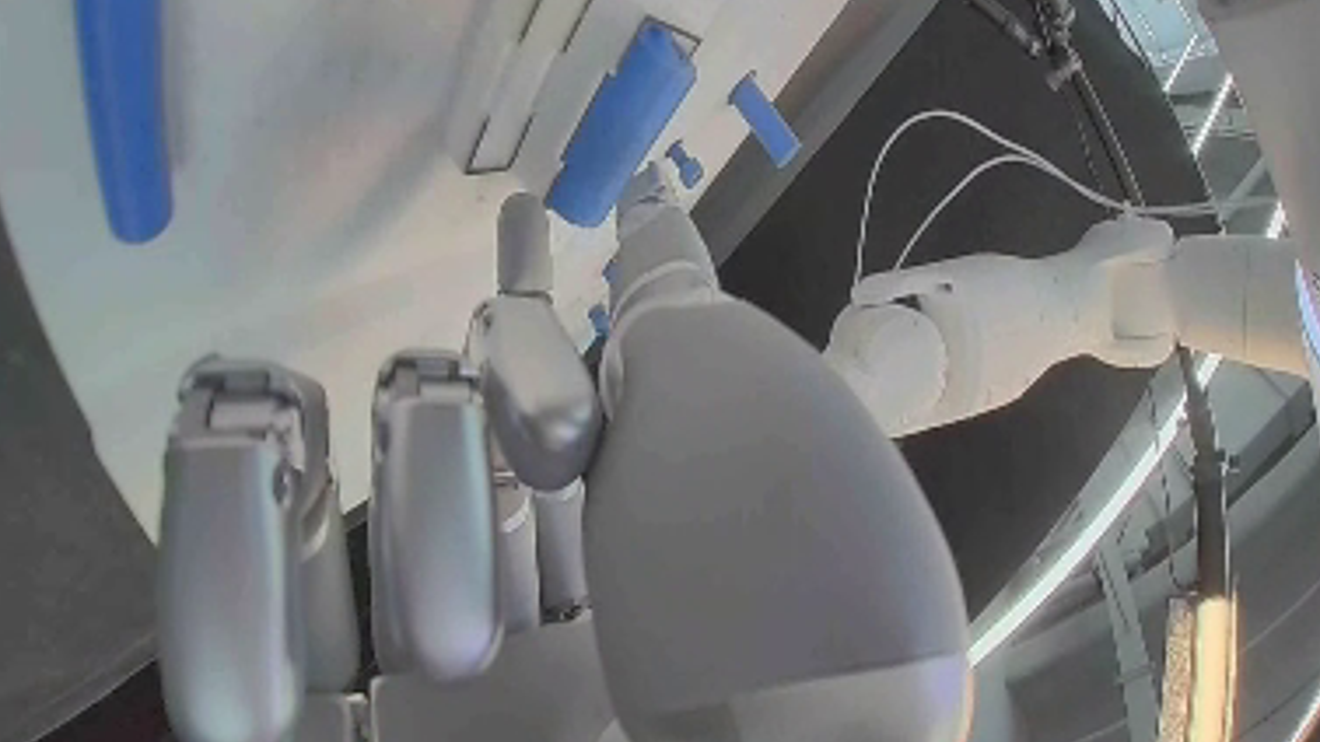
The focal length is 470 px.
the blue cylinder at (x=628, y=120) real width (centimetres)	2.2
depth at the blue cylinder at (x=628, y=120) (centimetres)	14.2
